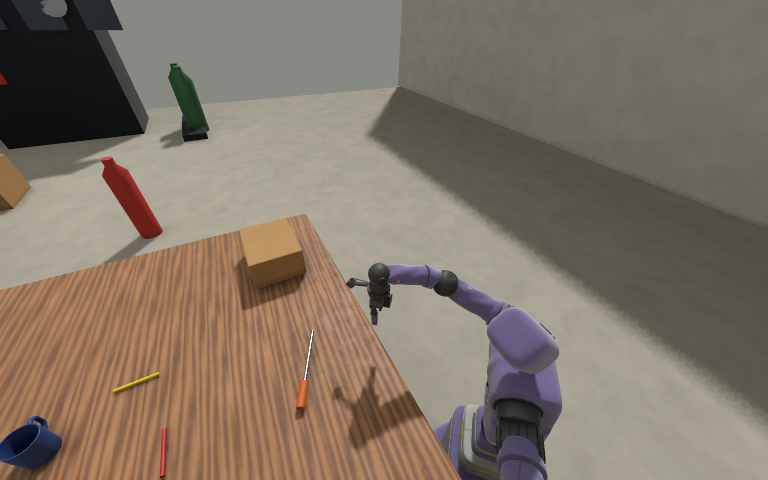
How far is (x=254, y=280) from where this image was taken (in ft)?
3.89

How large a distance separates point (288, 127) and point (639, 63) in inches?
213.59

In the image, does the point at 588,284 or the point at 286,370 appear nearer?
the point at 286,370

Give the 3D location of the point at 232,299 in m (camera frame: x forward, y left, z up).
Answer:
(1.178, 0.626, -0.246)

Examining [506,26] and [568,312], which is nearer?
[568,312]

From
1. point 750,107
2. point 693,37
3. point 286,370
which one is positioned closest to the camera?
point 286,370

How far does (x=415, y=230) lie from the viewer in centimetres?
299.3

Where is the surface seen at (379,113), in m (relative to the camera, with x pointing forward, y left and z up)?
(6.282, 0.099, 2.790)

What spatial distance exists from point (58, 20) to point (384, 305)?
612.2 centimetres

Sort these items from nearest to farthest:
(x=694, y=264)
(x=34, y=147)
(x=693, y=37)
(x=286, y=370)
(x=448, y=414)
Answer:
(x=286, y=370), (x=448, y=414), (x=694, y=264), (x=693, y=37), (x=34, y=147)

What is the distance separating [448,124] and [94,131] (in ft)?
20.20

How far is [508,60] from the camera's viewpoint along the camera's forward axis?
531.2 centimetres

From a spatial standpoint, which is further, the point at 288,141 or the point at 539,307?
the point at 288,141

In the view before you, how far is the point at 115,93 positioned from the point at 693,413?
7.46 m

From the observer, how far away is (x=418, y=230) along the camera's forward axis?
2.99 metres

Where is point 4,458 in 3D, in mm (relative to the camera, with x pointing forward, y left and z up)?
(700, 933, -537)

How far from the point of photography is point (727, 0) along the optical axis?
9.827 feet

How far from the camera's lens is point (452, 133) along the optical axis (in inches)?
212.24

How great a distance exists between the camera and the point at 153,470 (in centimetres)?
74.3

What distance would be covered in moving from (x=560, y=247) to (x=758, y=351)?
1.40 m

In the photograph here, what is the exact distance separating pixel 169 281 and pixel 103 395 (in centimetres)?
47.7

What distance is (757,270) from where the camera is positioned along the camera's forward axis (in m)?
2.66

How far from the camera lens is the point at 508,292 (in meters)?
2.37
